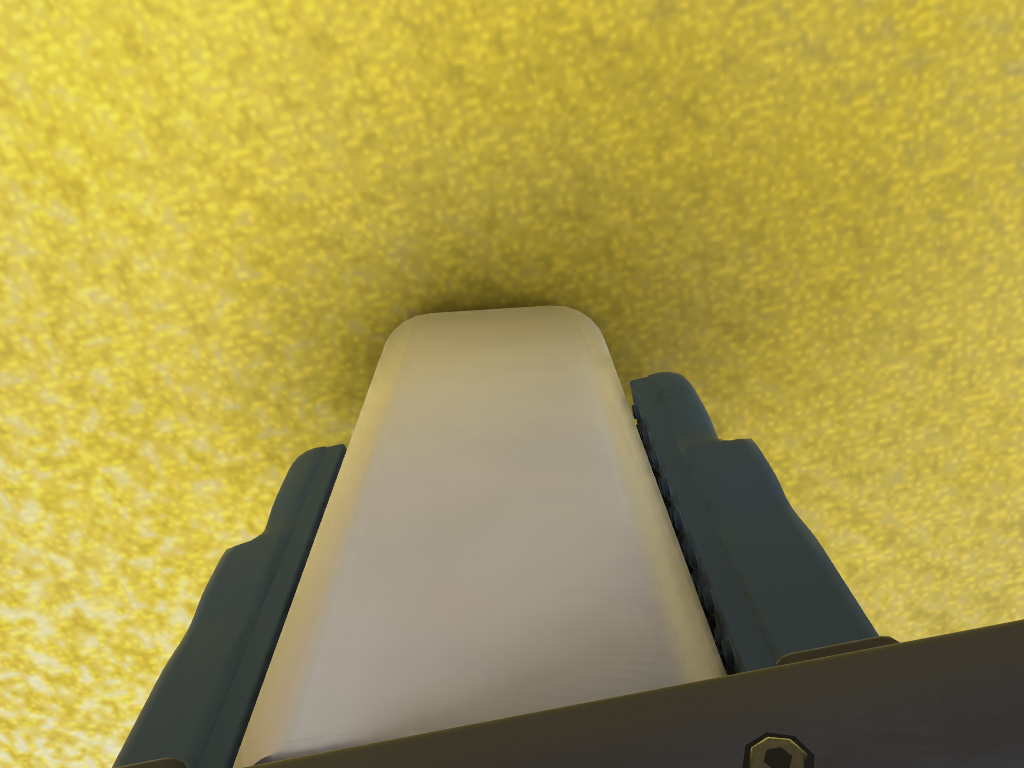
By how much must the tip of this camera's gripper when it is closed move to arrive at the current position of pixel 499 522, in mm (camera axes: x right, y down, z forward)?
(1, 3, -57)

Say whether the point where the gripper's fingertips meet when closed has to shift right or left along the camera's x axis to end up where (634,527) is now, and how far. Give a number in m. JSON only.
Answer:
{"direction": "right", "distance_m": 0.017}

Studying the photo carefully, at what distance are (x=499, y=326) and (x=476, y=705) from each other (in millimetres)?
99

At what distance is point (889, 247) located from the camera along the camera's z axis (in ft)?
0.566

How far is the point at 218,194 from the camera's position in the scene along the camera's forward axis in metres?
0.165

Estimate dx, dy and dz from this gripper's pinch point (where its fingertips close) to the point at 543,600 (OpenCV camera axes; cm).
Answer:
(0.6, 0.9, -7.1)

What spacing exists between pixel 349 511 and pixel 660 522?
0.130ft

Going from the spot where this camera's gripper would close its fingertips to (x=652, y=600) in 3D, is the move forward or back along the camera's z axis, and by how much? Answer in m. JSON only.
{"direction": "back", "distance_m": 0.070}

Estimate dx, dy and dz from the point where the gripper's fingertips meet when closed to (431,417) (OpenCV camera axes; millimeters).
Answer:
(-10, -9, -29)

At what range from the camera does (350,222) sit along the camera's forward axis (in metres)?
0.168

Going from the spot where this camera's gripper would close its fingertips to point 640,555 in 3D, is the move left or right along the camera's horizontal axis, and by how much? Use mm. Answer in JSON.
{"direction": "right", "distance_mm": 17}

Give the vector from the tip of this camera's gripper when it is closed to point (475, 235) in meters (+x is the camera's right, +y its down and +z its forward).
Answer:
(-0.005, -0.046, 0.018)

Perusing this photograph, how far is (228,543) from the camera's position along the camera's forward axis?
20.0cm

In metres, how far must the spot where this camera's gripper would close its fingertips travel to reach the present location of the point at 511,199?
0.055

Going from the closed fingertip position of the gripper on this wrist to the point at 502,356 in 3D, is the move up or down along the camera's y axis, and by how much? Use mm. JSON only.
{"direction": "up", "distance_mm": 19}

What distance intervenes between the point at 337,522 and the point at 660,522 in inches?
1.61

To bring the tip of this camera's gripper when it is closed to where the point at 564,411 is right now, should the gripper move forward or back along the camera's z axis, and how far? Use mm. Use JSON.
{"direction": "back", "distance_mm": 30}

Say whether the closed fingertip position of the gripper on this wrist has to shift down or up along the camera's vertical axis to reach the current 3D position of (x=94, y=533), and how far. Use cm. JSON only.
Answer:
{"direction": "down", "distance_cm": 2.4}

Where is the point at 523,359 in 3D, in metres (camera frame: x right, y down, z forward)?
(0.002, -0.004, 0.143)

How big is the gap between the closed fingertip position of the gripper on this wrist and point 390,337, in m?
0.037
